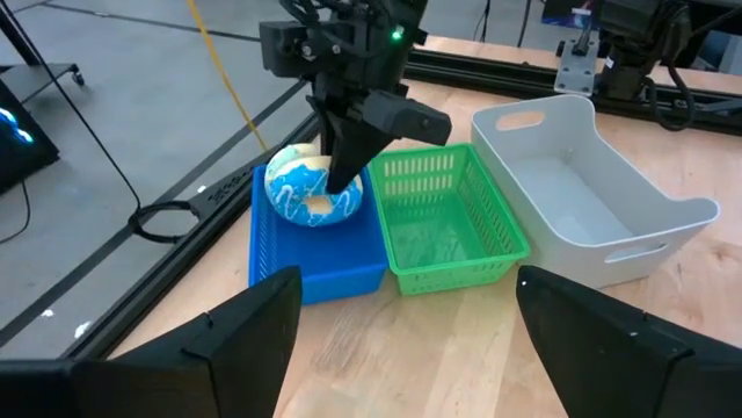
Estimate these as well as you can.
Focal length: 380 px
The along-axis distance from the fingertips to the blue-iced doughnut works out to 22.6 cm.
I need to move sideways to line up with the blue-iced doughnut, and the move is 7.8 cm left.
